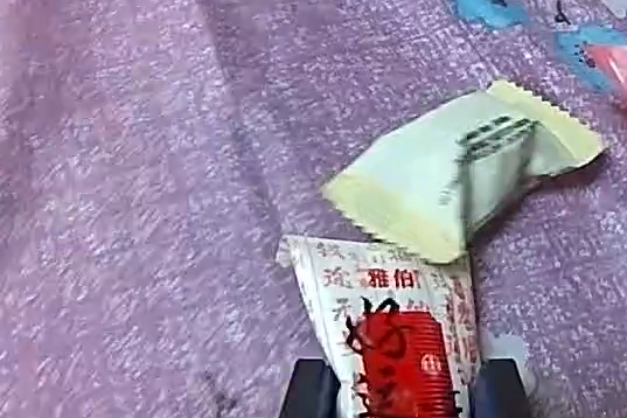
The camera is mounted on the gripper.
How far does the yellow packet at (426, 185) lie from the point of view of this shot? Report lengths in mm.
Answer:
I'd estimate 141 millimetres.
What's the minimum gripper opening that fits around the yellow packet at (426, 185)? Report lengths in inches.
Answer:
About 1.0 inches across.
